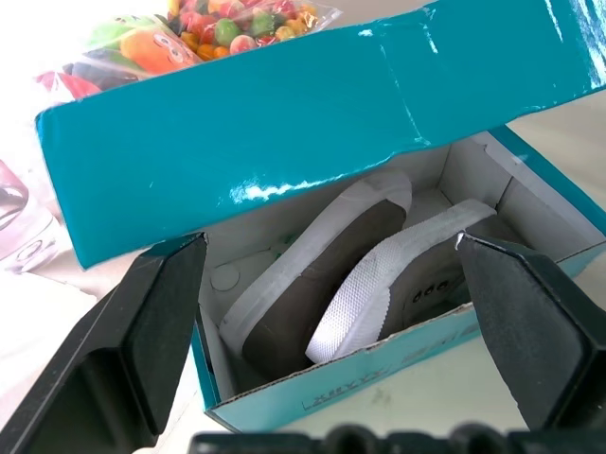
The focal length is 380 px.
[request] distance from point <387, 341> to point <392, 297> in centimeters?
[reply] approx. 2.0 cm
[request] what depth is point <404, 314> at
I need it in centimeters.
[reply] approx. 18.7 cm
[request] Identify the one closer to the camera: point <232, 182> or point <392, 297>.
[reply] point <232, 182>
